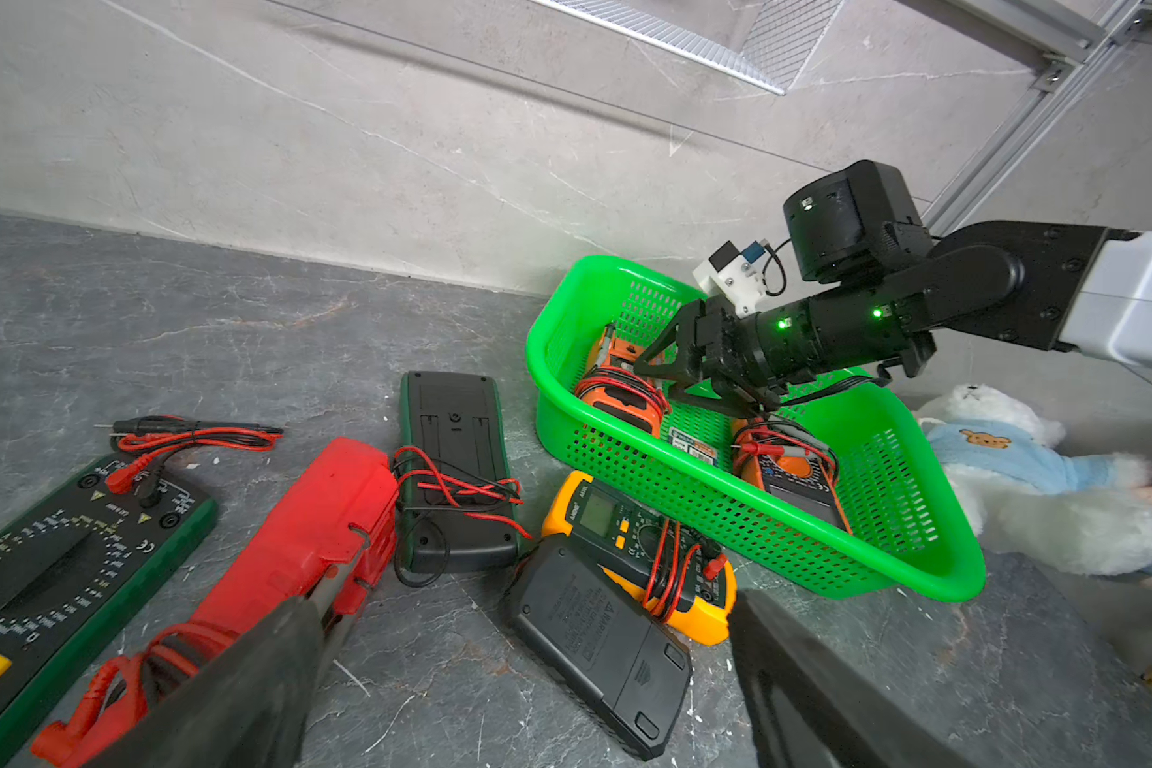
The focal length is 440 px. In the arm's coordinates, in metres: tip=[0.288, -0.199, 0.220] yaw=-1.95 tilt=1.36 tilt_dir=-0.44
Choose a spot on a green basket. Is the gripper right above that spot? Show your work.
Green basket: at (714, 494)
Where the gripper would land: below the picture
Gap right in the picture ≈ 0.192 m
Gap up in the picture ≈ 0.166 m
Picture right, in the arm's axes = (cos(yaw), sin(yaw)) = (cos(-1.95), sin(-1.95)) = (-0.370, -0.929)
Picture up, in the arm's axes = (-sin(yaw), cos(yaw)) = (0.929, -0.370)
Move = gap right × picture right + gap up × picture up = 0.192 × (-0.370, -0.929) + 0.166 × (0.929, -0.370) = (0.083, -0.240) m
Goal = tip + move = (0.288, -0.199) + (0.083, -0.240) = (0.371, -0.439) m
Distance to move = √(0.083² + (-0.240)²) = 0.254 m
Lined up (within 0.02 m)? 0.254 ≥ 0.02, so no
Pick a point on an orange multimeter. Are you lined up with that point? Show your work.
Orange multimeter: at (619, 400)
Where the gripper would land: below the picture
Gap right in the picture ≈ 0.129 m
Gap up in the picture ≈ 0.251 m
Picture right, in the arm's axes = (cos(yaw), sin(yaw)) = (cos(-1.95), sin(-1.95)) = (-0.370, -0.929)
Picture up, in the arm's axes = (-sin(yaw), cos(yaw)) = (0.929, -0.370)
Move = gap right × picture right + gap up × picture up = 0.129 × (-0.370, -0.929) + 0.251 × (0.929, -0.370) = (0.185, -0.213) m
Goal = tip + move = (0.288, -0.199) + (0.185, -0.213) = (0.473, -0.412) m
Distance to move = √(0.185² + (-0.213)²) = 0.282 m
Lined up (within 0.02 m)? 0.282 ≥ 0.02, so no
